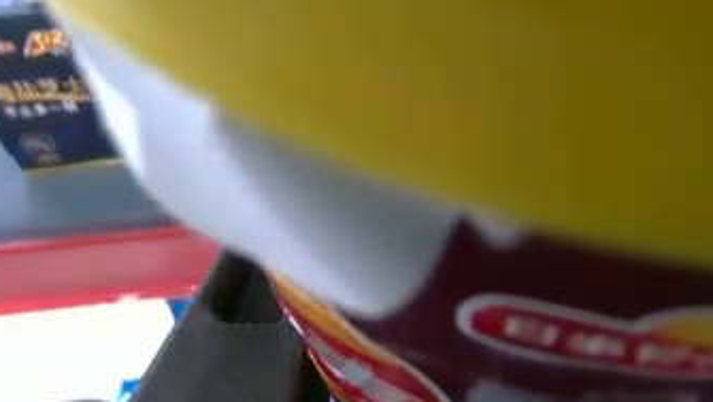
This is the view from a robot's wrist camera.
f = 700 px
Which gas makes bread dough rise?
Carbon dioxide
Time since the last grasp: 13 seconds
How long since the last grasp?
It has been 13 seconds since the last grasp.
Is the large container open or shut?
It looks shut
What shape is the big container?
Rounded, like a cylinder
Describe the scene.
A large, blurry container with a yellow top, a pale band and a dark maroon label fills most of the view. Behind it on the left are a dark blue package with printed writing, a grey surface and a red strip. A dark object, possibly part of the gripper, shows near the bottom.
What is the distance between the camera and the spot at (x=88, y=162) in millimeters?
412 mm
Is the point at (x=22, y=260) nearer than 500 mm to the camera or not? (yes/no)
Yes
